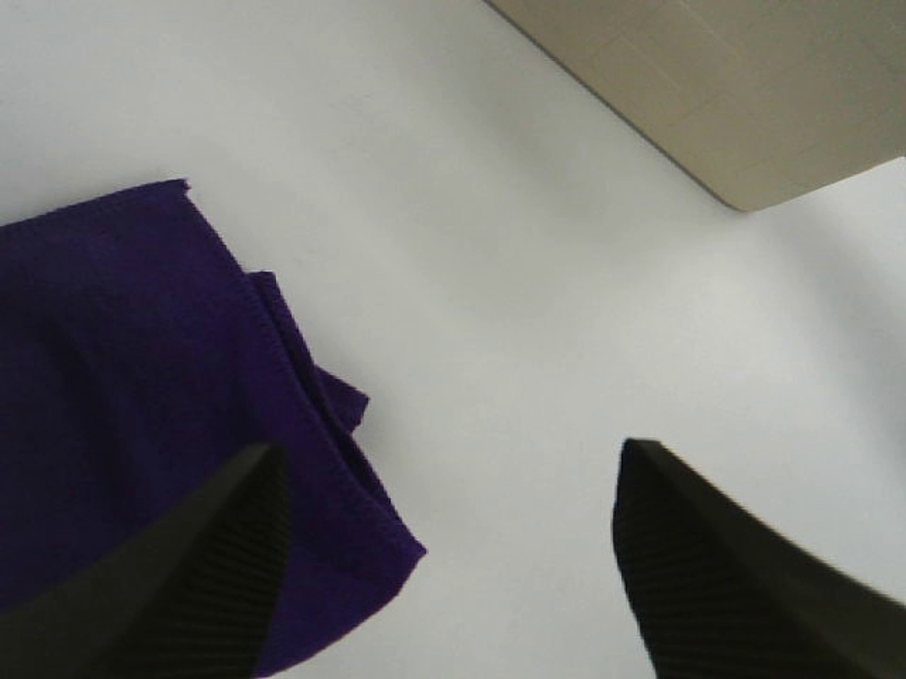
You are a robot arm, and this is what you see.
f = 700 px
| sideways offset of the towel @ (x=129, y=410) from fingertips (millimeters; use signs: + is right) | -92 |
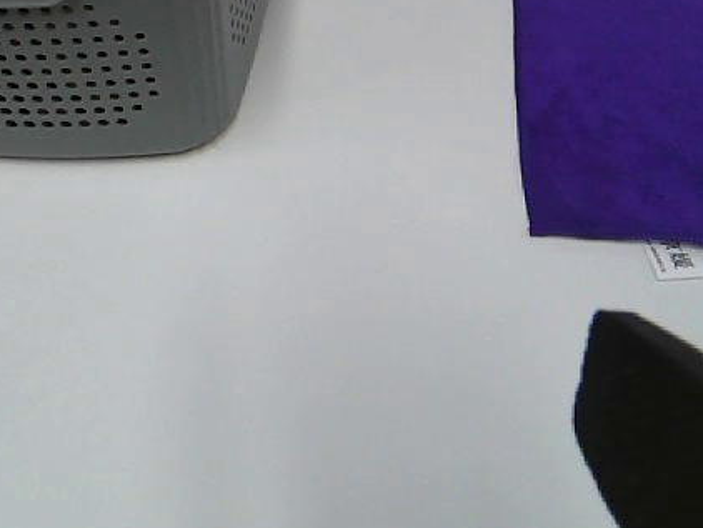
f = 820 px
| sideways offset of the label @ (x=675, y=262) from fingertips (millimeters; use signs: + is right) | 213 |
